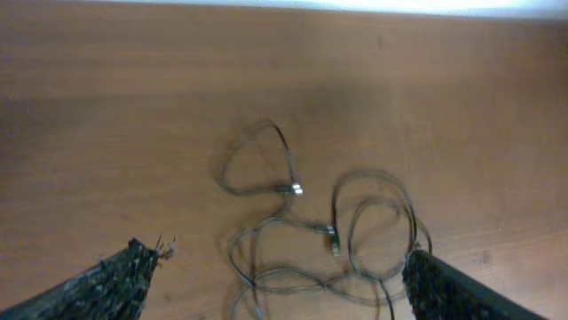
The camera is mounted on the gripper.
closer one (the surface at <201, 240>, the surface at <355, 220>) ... the surface at <201, 240>
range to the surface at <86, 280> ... 68 millimetres
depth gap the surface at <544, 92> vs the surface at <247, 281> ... 228 millimetres
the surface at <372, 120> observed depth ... 422 millimetres
